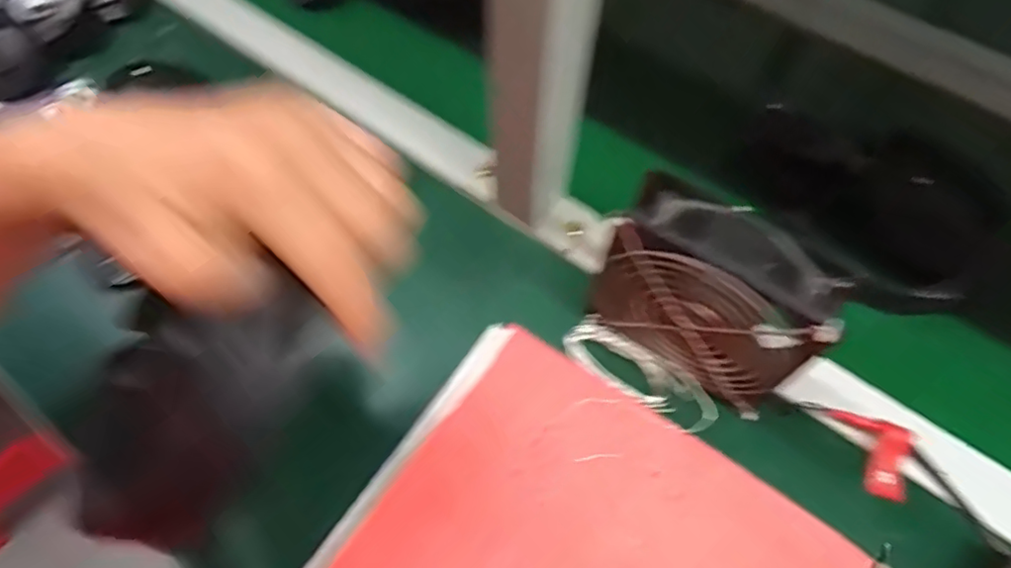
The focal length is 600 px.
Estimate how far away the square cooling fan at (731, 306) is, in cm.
34.2
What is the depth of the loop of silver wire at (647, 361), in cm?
37.2
